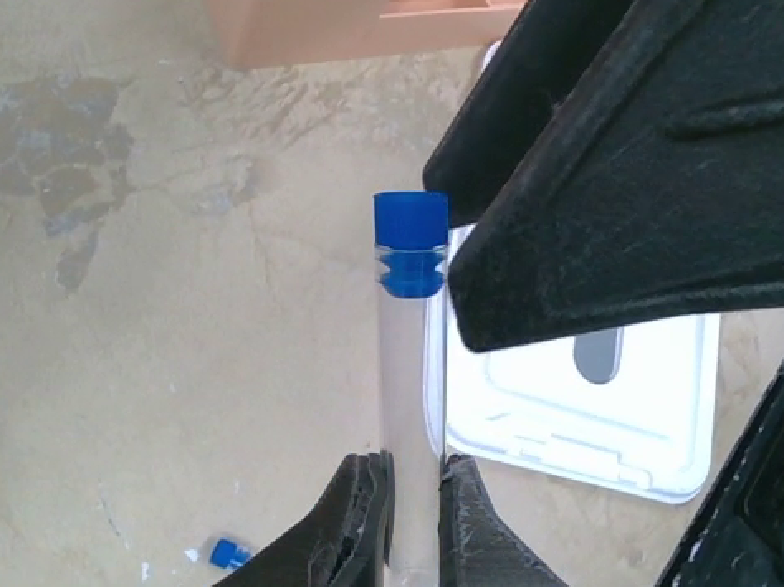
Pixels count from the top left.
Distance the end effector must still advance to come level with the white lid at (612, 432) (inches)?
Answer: 7.3 in.
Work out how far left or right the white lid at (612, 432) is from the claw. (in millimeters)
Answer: 108 mm right.
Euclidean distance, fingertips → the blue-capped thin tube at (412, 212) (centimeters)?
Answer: 5.8 cm.
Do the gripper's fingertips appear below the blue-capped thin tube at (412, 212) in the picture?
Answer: Yes.
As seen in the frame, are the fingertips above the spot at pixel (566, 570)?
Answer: Yes.
